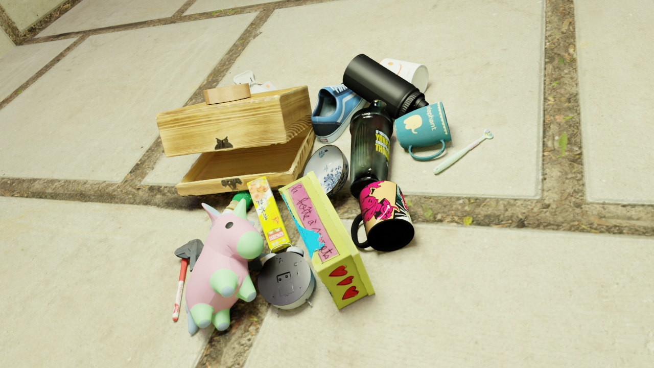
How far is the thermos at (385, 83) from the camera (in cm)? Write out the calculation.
Opposite edges: (353, 58), (425, 106)
True span across the line of sight ≈ 19.7 cm
Span in the image = √((425 - 353)² + (106 - 58)²) = 87 px
Focal length ≈ 470 px
Depth = focal length × true span / span in the image = 470 × 19.7 / 87 = 106.4 cm
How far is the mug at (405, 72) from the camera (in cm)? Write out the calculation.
Opposite edges: (382, 59), (426, 90)
True span across the line of sight ≈ 12.8 cm
Span in the image = √((426 - 382)² + (90 - 59)²) = 54 px
Depth = focal length × true span / span in the image = 470 × 12.8 / 54 = 111.4 cm
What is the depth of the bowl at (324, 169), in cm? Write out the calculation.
Opposite edges: (311, 155), (345, 183)
True span across the line of sight ≈ 8.8 cm
Span in the image = √((345 - 311)² + (183 - 155)²) = 44 px
Depth = focal length × true span / span in the image = 470 × 8.8 / 44 = 94.0 cm
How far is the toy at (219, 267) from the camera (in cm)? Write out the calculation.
Opposite edges: (242, 198), (223, 331)
True span across the line of sight ≈ 23.4 cm
Span in the image = √((242 - 223)² + (331 - 198)²) = 134 px
Depth = focal length × true span / span in the image = 470 × 23.4 / 134 = 82.1 cm
